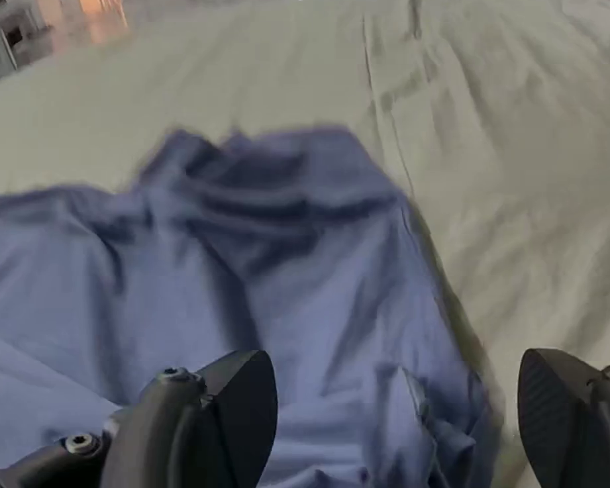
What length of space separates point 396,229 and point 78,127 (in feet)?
1.618

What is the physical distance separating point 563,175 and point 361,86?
9.42 inches

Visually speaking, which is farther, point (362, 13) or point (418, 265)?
point (362, 13)

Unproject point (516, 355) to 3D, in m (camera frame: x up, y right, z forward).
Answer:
(-0.064, 0.108, 0.174)

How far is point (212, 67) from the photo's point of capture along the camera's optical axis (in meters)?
0.518

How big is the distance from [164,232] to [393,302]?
0.526 ft

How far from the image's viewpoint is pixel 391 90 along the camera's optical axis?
1.220 feet

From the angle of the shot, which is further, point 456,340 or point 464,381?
point 456,340

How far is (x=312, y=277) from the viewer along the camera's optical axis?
0.775 ft

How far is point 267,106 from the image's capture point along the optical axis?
1.301 feet

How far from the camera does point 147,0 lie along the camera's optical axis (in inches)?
193.68

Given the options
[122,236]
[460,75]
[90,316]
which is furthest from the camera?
[460,75]

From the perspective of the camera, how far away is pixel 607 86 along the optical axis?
12.08 inches

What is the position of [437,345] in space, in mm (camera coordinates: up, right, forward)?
(-53, 64, 179)

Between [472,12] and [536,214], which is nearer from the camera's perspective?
[536,214]

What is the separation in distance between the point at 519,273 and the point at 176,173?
24.2 centimetres

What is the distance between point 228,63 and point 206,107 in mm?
134

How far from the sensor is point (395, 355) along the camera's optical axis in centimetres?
18.7

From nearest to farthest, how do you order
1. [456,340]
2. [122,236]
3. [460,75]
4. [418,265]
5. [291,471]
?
1. [291,471]
2. [456,340]
3. [418,265]
4. [122,236]
5. [460,75]

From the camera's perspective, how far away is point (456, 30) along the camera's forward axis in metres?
0.469

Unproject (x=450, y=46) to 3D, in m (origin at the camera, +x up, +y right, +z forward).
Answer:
(0.266, 0.187, 0.430)

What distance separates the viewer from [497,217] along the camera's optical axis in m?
0.234

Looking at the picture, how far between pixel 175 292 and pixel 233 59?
419 millimetres
